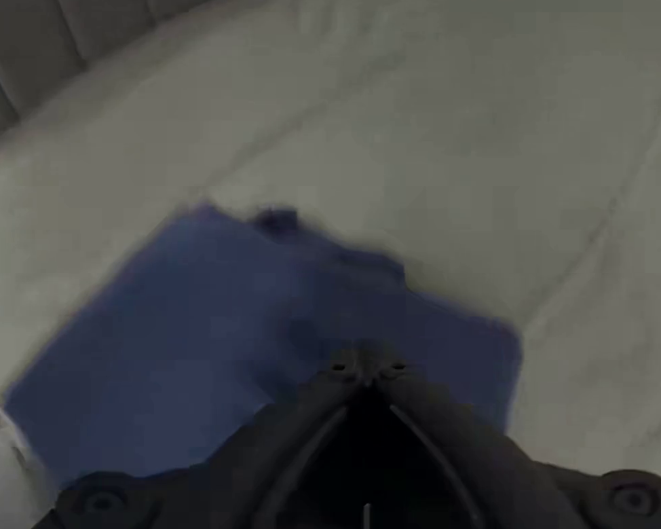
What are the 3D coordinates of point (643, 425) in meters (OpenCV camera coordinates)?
(0.140, 0.084, 0.132)

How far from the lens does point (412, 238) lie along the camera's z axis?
0.711ft

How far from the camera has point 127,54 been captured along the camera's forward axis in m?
0.509

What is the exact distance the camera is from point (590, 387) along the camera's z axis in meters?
0.150

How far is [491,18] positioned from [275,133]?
29.9 cm

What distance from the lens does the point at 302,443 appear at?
2.96 inches

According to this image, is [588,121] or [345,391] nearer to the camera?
[345,391]

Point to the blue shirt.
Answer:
(220, 333)

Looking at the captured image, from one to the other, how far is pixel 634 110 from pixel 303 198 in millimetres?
284

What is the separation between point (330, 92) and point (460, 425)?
30.6cm

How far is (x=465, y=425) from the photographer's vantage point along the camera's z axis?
0.243ft

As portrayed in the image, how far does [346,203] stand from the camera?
241mm

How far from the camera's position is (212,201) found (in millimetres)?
266

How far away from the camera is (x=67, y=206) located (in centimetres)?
30.3

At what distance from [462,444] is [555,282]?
14.9 centimetres

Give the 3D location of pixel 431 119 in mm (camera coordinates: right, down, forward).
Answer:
(77, -109, 271)

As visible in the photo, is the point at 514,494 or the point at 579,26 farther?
the point at 579,26

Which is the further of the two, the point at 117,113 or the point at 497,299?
the point at 117,113
